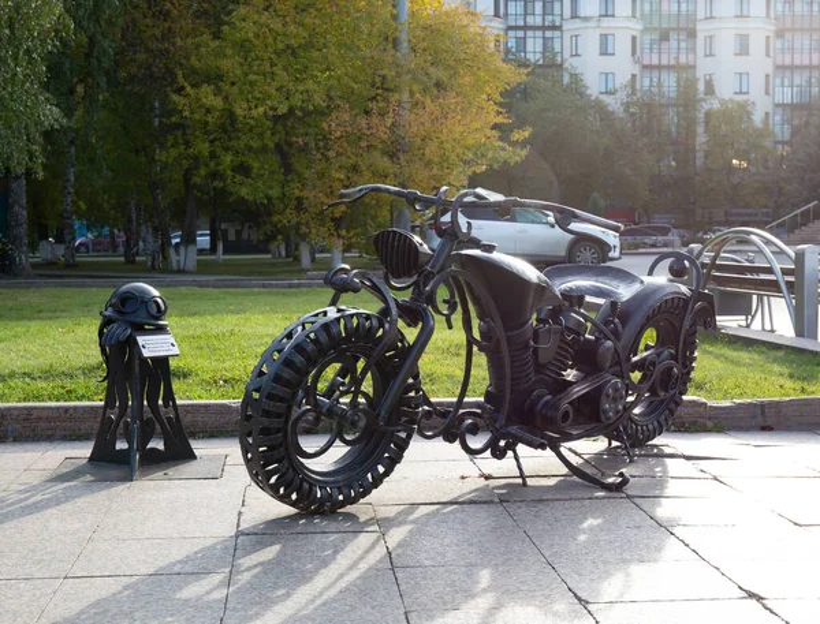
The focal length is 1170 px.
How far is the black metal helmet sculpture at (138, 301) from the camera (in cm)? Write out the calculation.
Endpoints: (105, 303), (167, 309)
Actual size ≈ 33.7 cm
Apparent size = √((167 − 105)² + (309 − 303)²) = 62 px
Distance = focal length × actual size ÷ apparent size = 1170 × 33.7 ÷ 62 = 636.0 cm
